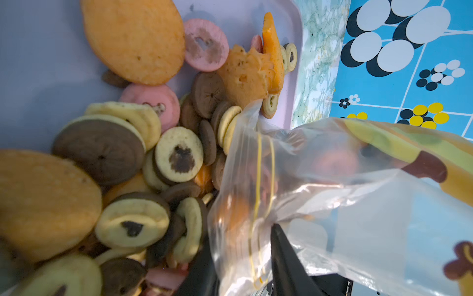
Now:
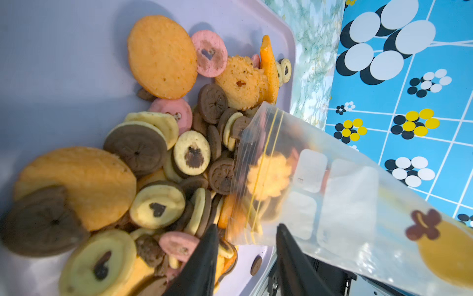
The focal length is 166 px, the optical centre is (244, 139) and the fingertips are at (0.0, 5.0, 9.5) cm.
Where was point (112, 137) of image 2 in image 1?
[64, 136]
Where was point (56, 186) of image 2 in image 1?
out of view
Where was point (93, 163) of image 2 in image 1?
[34, 172]
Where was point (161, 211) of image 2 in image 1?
[137, 230]
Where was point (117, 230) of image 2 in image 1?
[77, 256]
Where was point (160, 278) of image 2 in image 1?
out of view
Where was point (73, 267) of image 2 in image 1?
out of view
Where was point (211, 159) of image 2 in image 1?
[204, 162]
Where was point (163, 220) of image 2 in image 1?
[141, 241]
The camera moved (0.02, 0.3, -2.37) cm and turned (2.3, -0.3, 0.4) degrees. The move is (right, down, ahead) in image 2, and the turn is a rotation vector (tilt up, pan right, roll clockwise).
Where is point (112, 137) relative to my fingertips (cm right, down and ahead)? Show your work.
Same point in image 1: (64, 136)
Lens distortion: small
With the camera's turn undone = (64, 136) rotated by (-2.3, 0.3, -0.4) degrees = (66, 144)
Shift in x = 66 - 112 = -46 px
Pixels from centre = 66 - 244 = -178 px
Depth = (focal length * move right - pixels from centre * move ahead) / shift = (166 * 0.02 - (-178) * (-2.37)) / (-46) = (3.32 - 421.86) / (-46) = -418.54 / (-46) = 9.1 cm
Right of the camera = (x - centre x) * depth / focal length = (112 - 244) * 9.1 / 166 = -7.2 cm
Down from the camera = (y - centre y) * depth / focal length = (137 - 139) * 9.1 / 166 = -0.1 cm
Offset = (right, down, depth) - fingertips = (-7.2, -0.1, 9.1) - (0.0, 5.0, 9.5) = (-7.2, -5.1, -0.4) cm
Would closing now pinch that exact spot? no
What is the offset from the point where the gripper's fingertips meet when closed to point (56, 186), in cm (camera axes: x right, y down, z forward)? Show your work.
Same point in image 1: out of view, so can't triangulate
Depth by eye: about 7.7 cm
Right of the camera = (x - centre x) * depth / focal length = (56 - 244) * 7.7 / 166 = -8.7 cm
Down from the camera = (y - centre y) * depth / focal length = (186 - 139) * 7.7 / 166 = 2.2 cm
Offset = (right, down, depth) - fingertips = (-8.7, 2.2, 7.7) - (0.0, 5.0, 9.5) = (-8.7, -2.8, -1.8) cm
Would closing now pinch that exact spot? no
